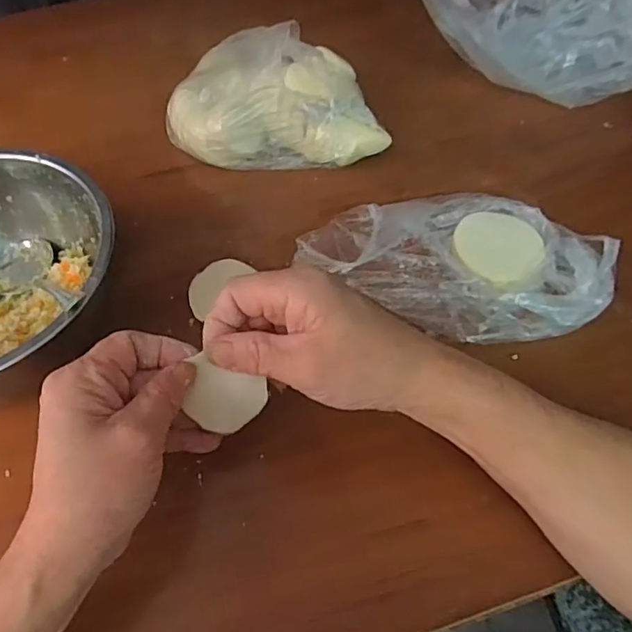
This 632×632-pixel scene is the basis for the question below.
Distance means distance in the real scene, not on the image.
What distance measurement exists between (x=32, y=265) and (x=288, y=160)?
0.227m

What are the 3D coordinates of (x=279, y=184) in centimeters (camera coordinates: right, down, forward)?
(-3.5, -11.5, 48.3)

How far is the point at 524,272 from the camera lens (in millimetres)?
410

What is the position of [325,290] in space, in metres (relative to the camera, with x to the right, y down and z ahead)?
(0.003, -0.013, 0.284)

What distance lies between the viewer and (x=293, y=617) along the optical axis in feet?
0.952

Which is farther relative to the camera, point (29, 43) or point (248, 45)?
point (29, 43)

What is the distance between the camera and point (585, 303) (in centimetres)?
39.1

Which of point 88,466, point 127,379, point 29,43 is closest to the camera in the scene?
point 88,466

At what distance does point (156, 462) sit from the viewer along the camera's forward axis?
248 millimetres

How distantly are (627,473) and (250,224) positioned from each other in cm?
30.0

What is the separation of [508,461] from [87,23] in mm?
834

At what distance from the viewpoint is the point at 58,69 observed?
810 mm

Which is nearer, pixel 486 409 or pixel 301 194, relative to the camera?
pixel 486 409

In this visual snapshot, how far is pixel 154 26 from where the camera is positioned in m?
0.836

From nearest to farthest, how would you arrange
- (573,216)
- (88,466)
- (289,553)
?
1. (88,466)
2. (289,553)
3. (573,216)

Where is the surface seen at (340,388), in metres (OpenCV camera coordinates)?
(0.010, 0.035, 0.277)

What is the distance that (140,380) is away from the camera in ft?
0.926

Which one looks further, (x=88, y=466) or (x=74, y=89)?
(x=74, y=89)

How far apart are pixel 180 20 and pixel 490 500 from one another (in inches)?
32.31

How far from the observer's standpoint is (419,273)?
0.396 m

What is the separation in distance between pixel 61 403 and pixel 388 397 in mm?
156

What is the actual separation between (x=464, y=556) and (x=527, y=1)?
503 mm

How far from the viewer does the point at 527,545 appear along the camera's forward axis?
32.2 cm
